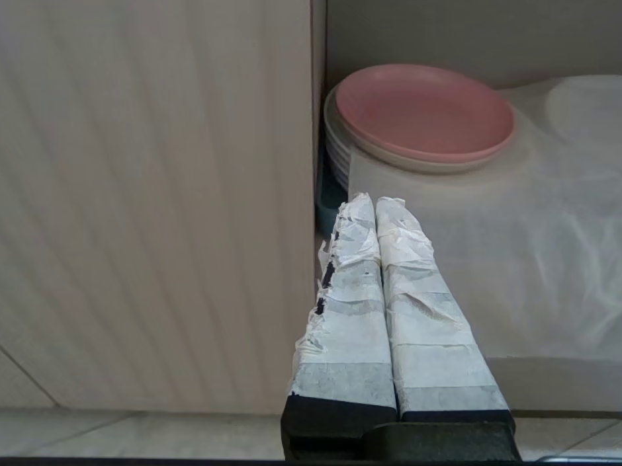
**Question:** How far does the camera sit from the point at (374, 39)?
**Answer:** 0.613 meters from the camera.

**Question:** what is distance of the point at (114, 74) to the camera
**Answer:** Estimated at 0.294 meters.

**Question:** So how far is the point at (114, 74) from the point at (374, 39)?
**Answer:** ~0.424 meters

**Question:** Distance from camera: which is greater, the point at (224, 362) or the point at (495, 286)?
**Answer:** The point at (224, 362) is the farther one.

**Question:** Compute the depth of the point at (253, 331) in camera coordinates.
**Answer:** It's 0.487 meters away.

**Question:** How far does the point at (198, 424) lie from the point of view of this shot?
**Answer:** It's roughly 0.675 meters from the lens.

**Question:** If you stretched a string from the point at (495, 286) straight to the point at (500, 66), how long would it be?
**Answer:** Best guess: 0.362 meters.

